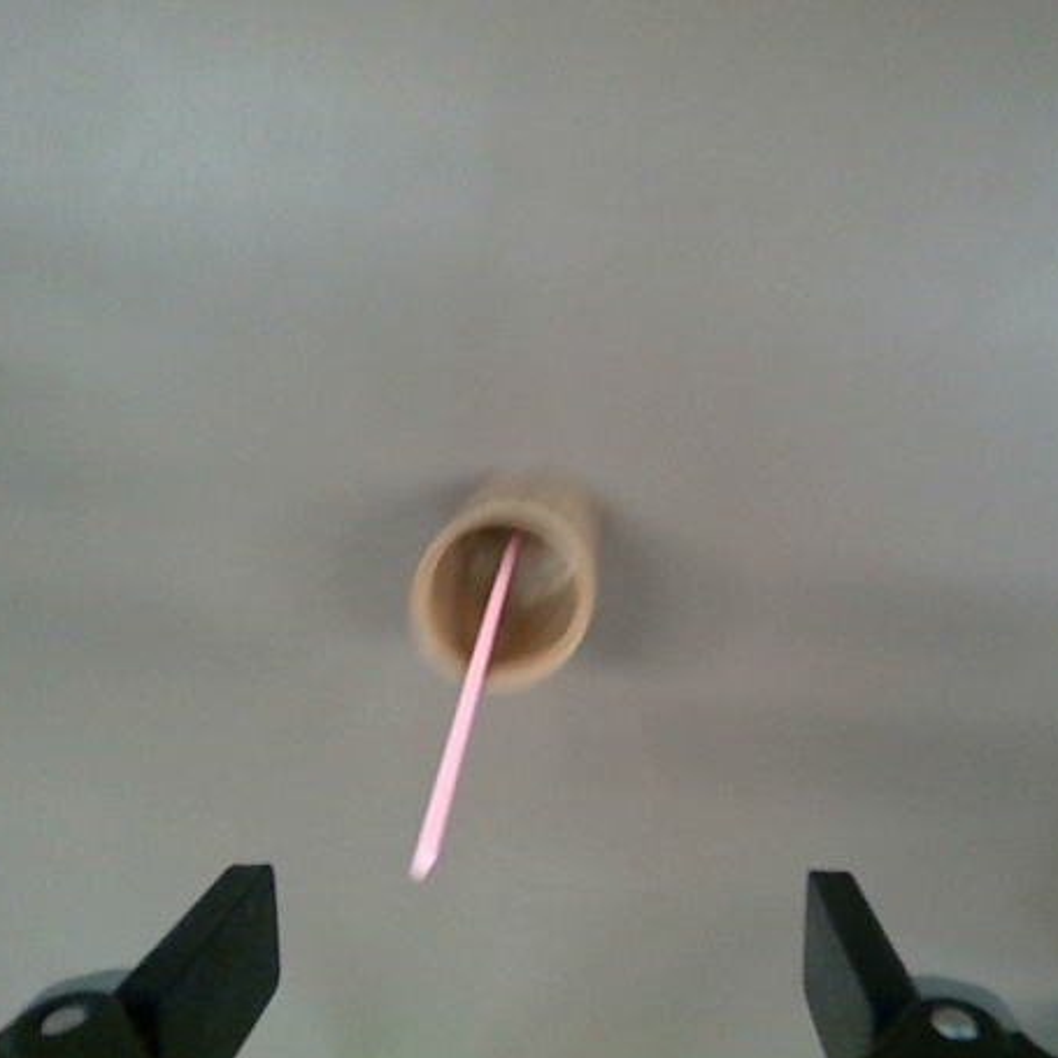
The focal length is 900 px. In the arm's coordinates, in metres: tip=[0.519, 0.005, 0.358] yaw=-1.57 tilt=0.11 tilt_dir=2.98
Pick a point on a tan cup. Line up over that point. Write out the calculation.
Tan cup: pixel (545, 505)
Where the gripper would land: (589, 574)
Error right in the picture ~ -0.021 m
Error up in the picture ~ 0.029 m
Picture right, in the arm's axes = (cos(yaw), sin(yaw)) = (cos(-1.57), sin(-1.57)) = (0.001, -1.000)
Picture up, in the arm's axes = (-sin(yaw), cos(yaw)) = (1.000, 0.001)
Move = error right * picture right + error up * picture up = -0.021 * (0.001, -1.000) + 0.029 * (1.000, 0.001) = (0.029, 0.021) m
New position = tip + move = (0.519, 0.005) + (0.029, 0.021) = (0.548, 0.026) m
Length of the move = sqrt(0.029**2 + 0.021**2) = 0.036 m
Lined up before moving (within 0.02 m)? 0.036 >= 0.02, so no
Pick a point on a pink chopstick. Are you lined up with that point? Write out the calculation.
Pink chopstick: pixel (442, 796)
Where the gripper would land: (589, 574)
Error right in the picture ~ -0.058 m
Error up in the picture ~ -0.073 m
Picture right, in the arm's axes = (cos(yaw), sin(yaw)) = (cos(-1.57), sin(-1.57)) = (0.001, -1.000)
Picture up, in the arm's axes = (-sin(yaw), cos(yaw)) = (1.000, 0.001)
Move = error right * picture right + error up * picture up = -0.058 * (0.001, -1.000) + (-0.073) * (1.000, 0.001) = (-0.073, 0.058) m
New position = tip + move = (0.519, 0.005) + (-0.073, 0.058) = (0.446, 0.063) m
Length of the move = sqrt((-0.073)**2 + 0.058**2) = 0.093 m
Lined up (within 0.02 m)? 0.093 >= 0.02, so no
